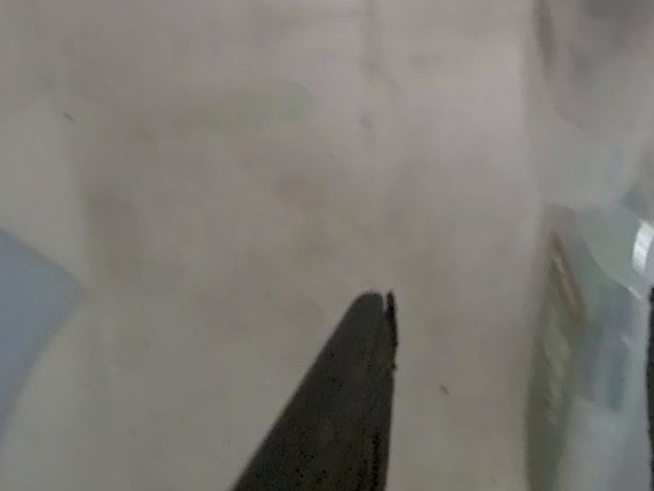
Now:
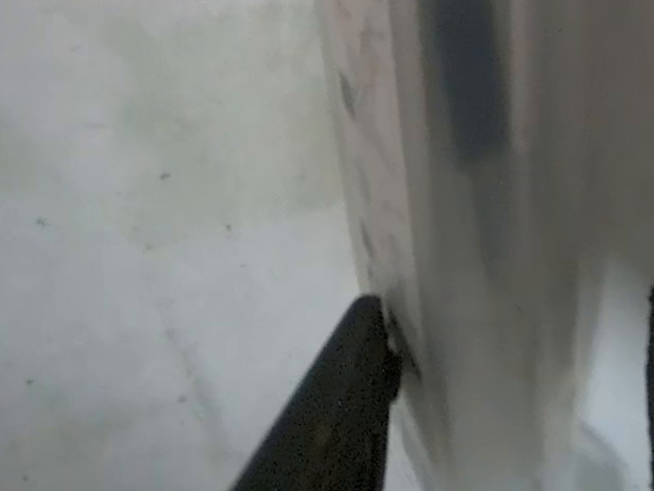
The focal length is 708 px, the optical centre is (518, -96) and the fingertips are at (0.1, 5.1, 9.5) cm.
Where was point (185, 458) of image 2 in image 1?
[342, 63]
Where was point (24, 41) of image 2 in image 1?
out of view
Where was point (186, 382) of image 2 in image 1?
out of view
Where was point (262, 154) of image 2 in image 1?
out of view
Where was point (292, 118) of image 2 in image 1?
out of view
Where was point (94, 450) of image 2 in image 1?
[274, 39]
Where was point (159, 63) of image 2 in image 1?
out of view
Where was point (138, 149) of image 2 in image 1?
out of view
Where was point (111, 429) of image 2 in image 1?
[292, 24]
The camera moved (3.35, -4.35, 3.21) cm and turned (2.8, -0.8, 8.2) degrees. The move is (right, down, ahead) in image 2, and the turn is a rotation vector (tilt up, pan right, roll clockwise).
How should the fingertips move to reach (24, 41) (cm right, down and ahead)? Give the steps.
Same point in image 1: out of view, so can't triangulate
Depth by eye ≈ 9.9 cm
Right of the camera = (x - centre x) × depth / focal length = (24 - 518) × 9.9 / 708 = -6.9 cm
Down from the camera = (y - centre y) × depth / focal length = (41 - (-96)) × 9.9 / 708 = 1.9 cm
From the fingertips = (right, down, depth) - fingertips = (-6.9, 1.9, 9.9) - (0.1, 5.1, 9.5) = (-7.0, -3.2, 0.4) cm
Between the fingers? no
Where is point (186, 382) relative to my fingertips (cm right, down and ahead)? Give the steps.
Same point in image 1: out of view, so can't triangulate
Depth by eye ≈ 12.2 cm
Right of the camera ≈ -5.7 cm
Down from the camera ≈ 7.7 cm
From the fingertips = (right, down, depth) - fingertips = (-5.7, 7.7, 12.2) - (0.1, 5.1, 9.5) = (-5.8, 2.6, 2.7) cm
Between the fingers? no
